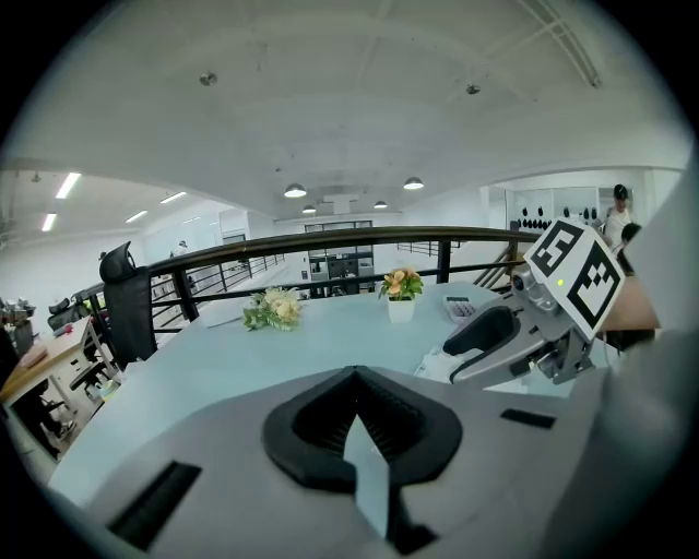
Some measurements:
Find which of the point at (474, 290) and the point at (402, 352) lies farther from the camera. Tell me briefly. Looks like the point at (474, 290).
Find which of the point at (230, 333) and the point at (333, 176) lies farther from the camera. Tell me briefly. Looks like the point at (333, 176).
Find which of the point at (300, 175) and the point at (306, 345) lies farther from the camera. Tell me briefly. Looks like the point at (300, 175).
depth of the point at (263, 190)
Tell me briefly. Around 407.2 centimetres.
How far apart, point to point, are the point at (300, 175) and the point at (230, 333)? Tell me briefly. Roughly 501.4 centimetres.
